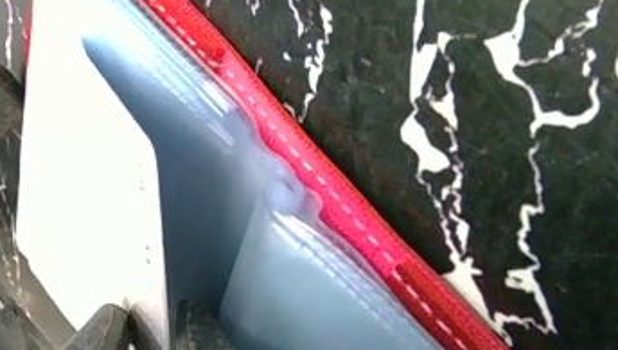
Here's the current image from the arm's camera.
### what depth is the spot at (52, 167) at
16.9 cm

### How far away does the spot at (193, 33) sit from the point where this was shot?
12.7 cm

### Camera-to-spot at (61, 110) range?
15.6 cm

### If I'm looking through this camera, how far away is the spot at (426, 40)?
9.6 cm

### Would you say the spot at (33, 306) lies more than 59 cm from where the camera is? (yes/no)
No

